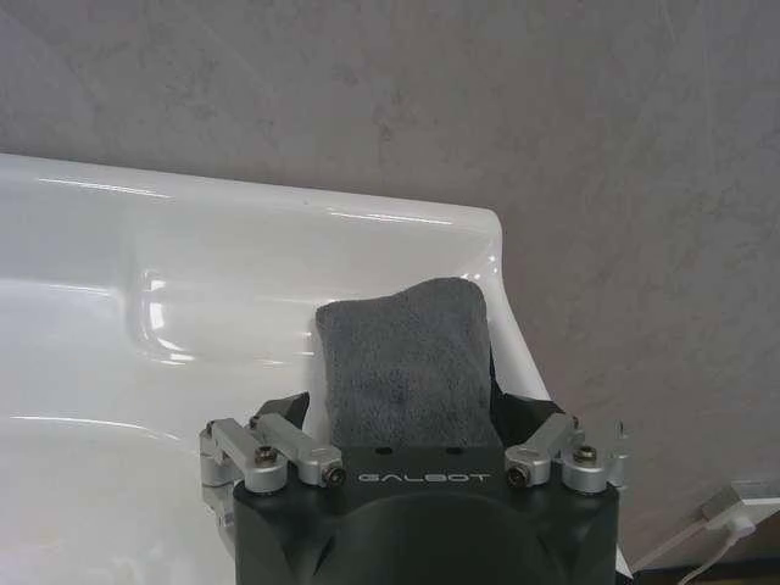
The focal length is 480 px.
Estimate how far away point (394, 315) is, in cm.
25.0
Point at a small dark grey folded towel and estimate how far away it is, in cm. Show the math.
Pixel: (407, 361)
Opposite edges: (325, 378), (491, 360)
Span in pixels = sqrt((491 - 325)^2 + (378 - 360)^2) = 167 px
Actual span ≈ 8.4 cm
Depth = focal length * actual span / span in pixels = 480 * 8.4 / 167 = 24.1 cm
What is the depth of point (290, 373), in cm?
27.1
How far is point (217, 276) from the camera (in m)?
0.282
